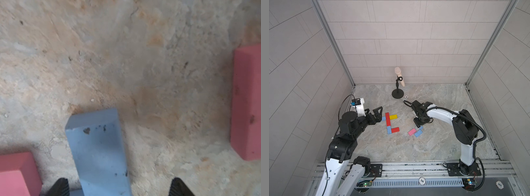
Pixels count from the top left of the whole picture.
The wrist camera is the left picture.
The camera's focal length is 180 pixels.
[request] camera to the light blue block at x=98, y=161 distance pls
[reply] 4.1 inches.
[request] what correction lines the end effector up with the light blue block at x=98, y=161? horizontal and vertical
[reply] Left: 0.5 inches and up: 0.1 inches.
